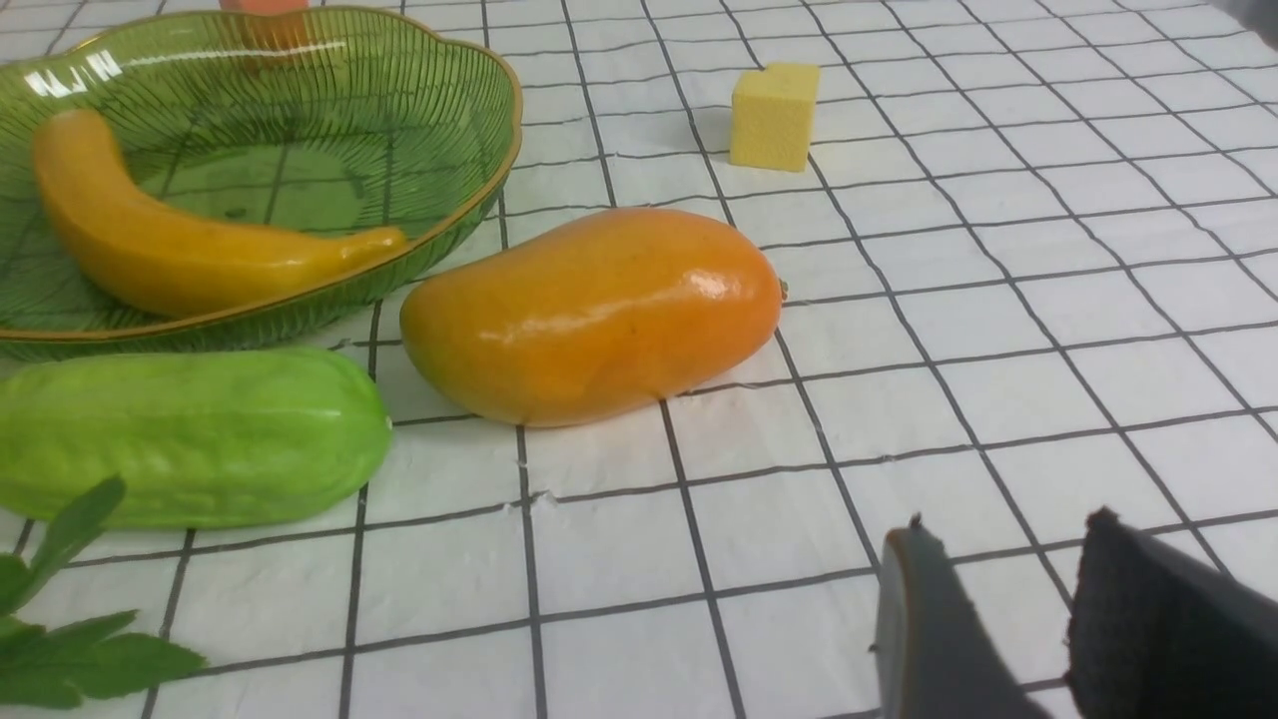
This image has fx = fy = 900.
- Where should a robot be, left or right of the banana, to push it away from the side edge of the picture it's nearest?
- Left.
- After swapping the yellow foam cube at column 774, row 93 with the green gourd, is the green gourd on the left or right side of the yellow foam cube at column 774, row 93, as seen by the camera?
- Right.
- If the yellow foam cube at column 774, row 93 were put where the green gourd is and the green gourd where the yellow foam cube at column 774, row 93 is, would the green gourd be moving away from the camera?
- Yes.
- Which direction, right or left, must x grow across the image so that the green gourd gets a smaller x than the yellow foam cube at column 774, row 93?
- Right.
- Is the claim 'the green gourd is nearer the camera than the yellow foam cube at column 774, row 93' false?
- No.
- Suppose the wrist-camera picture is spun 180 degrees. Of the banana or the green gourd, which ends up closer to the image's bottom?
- The banana.
